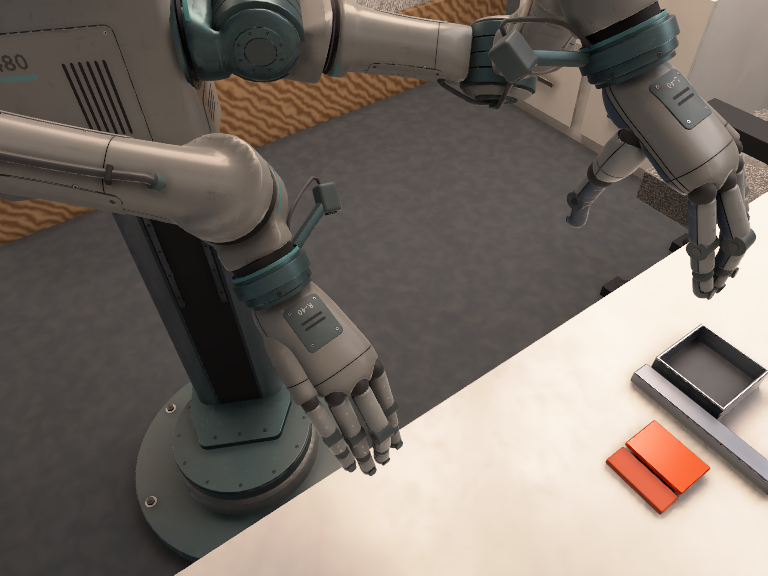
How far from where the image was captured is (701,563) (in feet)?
1.87

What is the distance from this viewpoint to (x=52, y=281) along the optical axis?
191.0cm

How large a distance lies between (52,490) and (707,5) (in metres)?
2.19

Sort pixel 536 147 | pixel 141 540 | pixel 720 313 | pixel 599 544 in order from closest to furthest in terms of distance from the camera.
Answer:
pixel 599 544 → pixel 720 313 → pixel 141 540 → pixel 536 147

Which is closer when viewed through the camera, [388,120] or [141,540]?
[141,540]

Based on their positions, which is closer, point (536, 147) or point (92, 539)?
point (92, 539)

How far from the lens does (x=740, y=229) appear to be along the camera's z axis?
404 mm

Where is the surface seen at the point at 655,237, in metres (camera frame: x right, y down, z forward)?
(0.904, -0.168, 1.970)

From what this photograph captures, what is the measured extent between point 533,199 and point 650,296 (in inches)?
53.91

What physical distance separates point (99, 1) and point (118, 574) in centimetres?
119.1

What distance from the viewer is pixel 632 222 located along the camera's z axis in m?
2.02

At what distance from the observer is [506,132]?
95.54 inches

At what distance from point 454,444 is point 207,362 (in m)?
0.76

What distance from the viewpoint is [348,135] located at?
2.44m

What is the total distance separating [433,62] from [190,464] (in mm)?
1024

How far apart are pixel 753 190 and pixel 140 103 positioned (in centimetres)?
128.2

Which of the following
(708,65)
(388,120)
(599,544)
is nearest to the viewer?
(599,544)

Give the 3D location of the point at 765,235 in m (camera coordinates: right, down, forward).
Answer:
(0.570, -0.078, 0.884)

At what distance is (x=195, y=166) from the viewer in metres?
0.42

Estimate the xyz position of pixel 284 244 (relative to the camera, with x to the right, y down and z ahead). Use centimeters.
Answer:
(-7.6, -3.3, 45.4)

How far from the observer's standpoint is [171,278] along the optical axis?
3.544 ft

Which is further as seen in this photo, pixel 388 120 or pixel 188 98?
pixel 388 120

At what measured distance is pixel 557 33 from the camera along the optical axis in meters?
0.49
